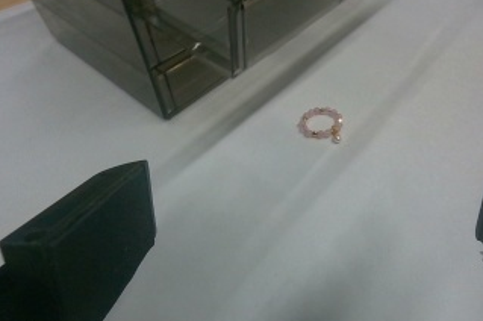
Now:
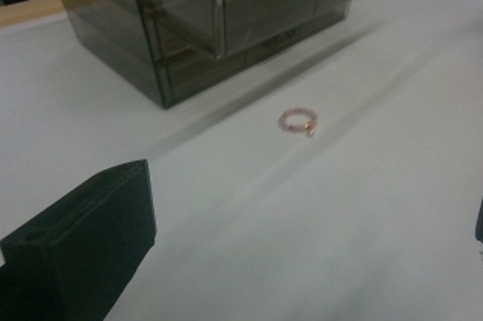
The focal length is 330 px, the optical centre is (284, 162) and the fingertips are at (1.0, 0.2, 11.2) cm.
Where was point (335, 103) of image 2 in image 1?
[358, 99]
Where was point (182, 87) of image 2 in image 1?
[182, 90]
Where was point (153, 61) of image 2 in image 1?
[148, 67]
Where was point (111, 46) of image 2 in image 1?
[92, 45]
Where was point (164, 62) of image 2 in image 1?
[161, 68]
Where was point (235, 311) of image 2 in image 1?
out of view
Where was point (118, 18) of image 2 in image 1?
[98, 15]
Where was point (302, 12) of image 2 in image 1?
[328, 1]
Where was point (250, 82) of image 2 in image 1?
[260, 77]
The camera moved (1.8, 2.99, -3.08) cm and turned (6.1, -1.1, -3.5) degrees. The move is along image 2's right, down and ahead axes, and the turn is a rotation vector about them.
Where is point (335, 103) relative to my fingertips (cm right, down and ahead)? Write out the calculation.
Match in image 1: (358, 99)
Lens distortion: small
Corrected for the turn = (358, 99) rotated by (-6.1, 1.1, 3.5) degrees = (366, 139)
Shift in y = 139 - 103 = 36 px
Pixels from centre = 139 - 162 = -23 px
Depth = (focal length · move down - pixels from centre · move ahead) / shift = (330 · 2.99 - (-23) · (-3.08)) / 36 = (986.7 - 70.84) / 36 = 915.86 / 36 = 25.4 cm
Right of the camera = (x - centre x) · depth / focal length = (335 - 284) · 25.4 / 330 = 3.9 cm
Down from the camera = (y - centre y) · depth / focal length = (103 - 162) · 25.4 / 330 = -4.5 cm
From the fingertips = (right, down, depth) - fingertips = (3.9, -4.5, 25.4) - (1.0, 0.2, 11.2) = (2.9, -4.7, 14.2) cm
Between the fingers? no
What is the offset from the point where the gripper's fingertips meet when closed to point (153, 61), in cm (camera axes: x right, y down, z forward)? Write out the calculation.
Match in image 1: (148, 67)
Lens distortion: small
Corrected for the turn = (148, 67) rotated by (-6.1, 1.1, 3.5) degrees = (163, 97)
Shift in y = 97 - 61 = 36 px
Pixels from centre = 97 - 162 = -65 px
Depth = (focal length · move down - pixels from centre · move ahead) / shift = (330 · 2.99 - (-65) · (-3.08)) / 36 = (986.7 - 200.2) / 36 = 786.5 / 36 = 21.8 cm
Right of the camera = (x - centre x) · depth / focal length = (153 - 284) · 21.8 / 330 = -8.7 cm
Down from the camera = (y - centre y) · depth / focal length = (61 - 162) · 21.8 / 330 = -6.7 cm
From the fingertips = (right, down, depth) - fingertips = (-8.7, -6.7, 21.8) - (1.0, 0.2, 11.2) = (-9.7, -6.9, 10.6) cm
Between the fingers? no
